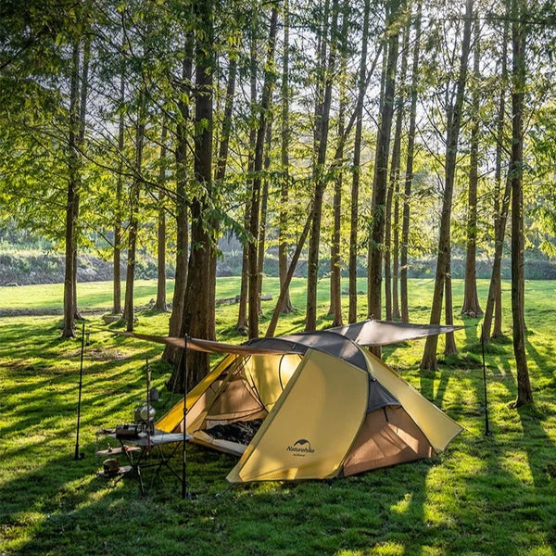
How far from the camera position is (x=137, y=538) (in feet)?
17.7

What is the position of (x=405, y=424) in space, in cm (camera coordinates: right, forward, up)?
(183, 803, -210)

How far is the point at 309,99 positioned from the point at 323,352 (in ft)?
30.2

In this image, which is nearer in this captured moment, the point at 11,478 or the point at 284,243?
the point at 11,478

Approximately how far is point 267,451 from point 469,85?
9114mm

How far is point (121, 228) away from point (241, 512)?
14.6 metres

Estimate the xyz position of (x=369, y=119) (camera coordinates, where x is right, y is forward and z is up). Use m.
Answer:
(2.60, 15.95, 4.52)

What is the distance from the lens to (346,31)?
11.9 metres

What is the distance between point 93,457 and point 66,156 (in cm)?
674

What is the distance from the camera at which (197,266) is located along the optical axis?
1084 centimetres

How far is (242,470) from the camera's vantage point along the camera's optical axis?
7004mm

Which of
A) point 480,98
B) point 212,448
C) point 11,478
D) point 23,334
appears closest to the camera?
point 11,478

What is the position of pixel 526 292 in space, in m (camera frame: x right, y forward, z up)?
(14.98, 33.75, -0.86)

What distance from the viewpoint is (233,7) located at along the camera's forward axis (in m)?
8.84

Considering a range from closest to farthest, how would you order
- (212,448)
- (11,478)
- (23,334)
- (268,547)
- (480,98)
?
(268,547)
(11,478)
(212,448)
(480,98)
(23,334)

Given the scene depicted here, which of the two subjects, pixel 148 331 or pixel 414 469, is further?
pixel 148 331

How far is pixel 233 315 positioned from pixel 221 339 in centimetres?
643

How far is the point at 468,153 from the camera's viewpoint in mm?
13602

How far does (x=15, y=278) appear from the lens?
43438 mm

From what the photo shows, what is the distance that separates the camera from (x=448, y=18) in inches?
325

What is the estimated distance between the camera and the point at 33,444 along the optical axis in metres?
8.42

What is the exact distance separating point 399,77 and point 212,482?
12.6m

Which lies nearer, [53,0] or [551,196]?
[53,0]
